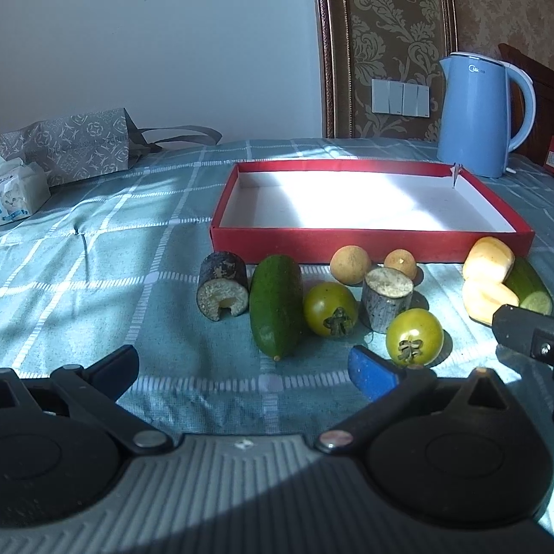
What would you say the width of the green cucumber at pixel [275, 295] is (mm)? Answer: It measures about 31mm.
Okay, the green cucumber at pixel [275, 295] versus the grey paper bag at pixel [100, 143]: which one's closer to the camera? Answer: The green cucumber is nearer.
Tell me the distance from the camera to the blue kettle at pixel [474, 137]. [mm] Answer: 422mm or so.
